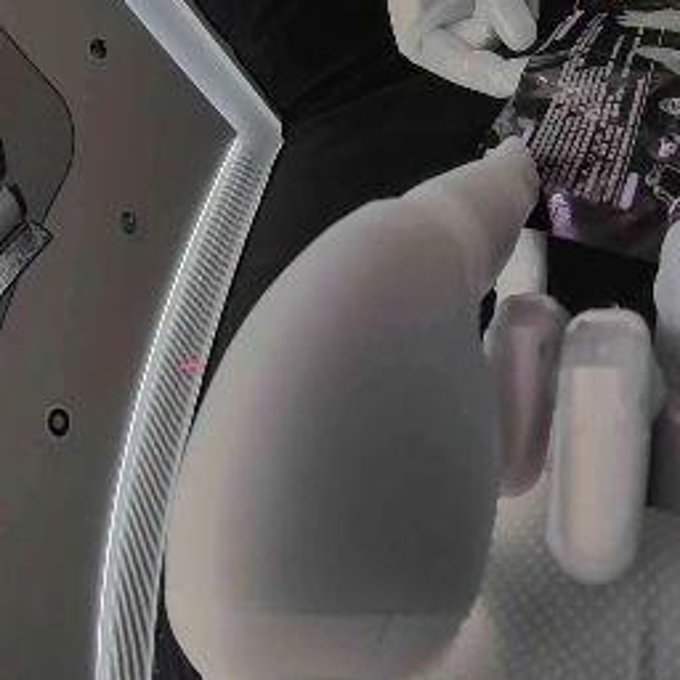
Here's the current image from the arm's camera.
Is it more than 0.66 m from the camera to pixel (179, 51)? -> Yes.
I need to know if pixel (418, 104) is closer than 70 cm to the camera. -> No.
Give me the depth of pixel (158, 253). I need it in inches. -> 54.3 in, roughly.
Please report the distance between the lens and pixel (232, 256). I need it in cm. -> About 157.9 cm from the camera.
